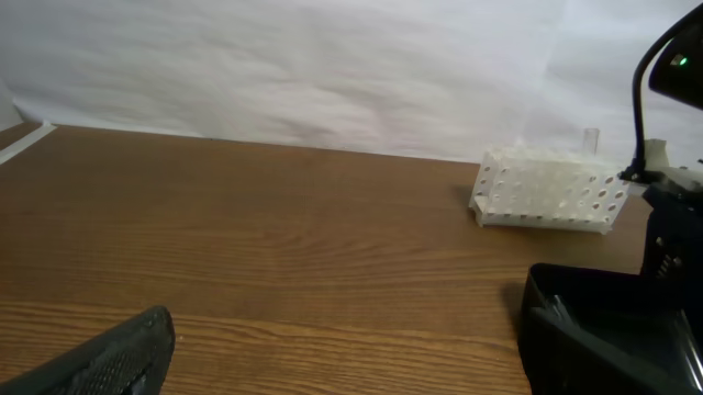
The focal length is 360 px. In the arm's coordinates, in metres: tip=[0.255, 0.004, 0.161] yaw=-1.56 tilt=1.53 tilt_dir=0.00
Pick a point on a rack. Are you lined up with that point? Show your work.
Rack: at (548, 191)
Spot straight below the gripper: below the image
Gap right in the image ~ 0.251 m
Gap up in the image ~ 0.346 m
Image right, in the arm's axes = (cos(yaw), sin(yaw)) = (cos(-1.56), sin(-1.56)) = (0.011, -1.000)
Image up, in the arm's axes = (-sin(yaw), cos(yaw)) = (1.000, 0.011)
Move = gap right * image right + gap up * image up = 0.251 * (0.011, -1.000) + 0.346 * (1.000, 0.011) = (0.349, -0.247) m
Target = tip + move = (0.255, 0.004) + (0.349, -0.247) = (0.604, -0.243) m
Distance to move = sqrt(0.349**2 + (-0.247)**2) = 0.428 m
Lined up (within 0.02 m)? 0.428 >= 0.02, so no
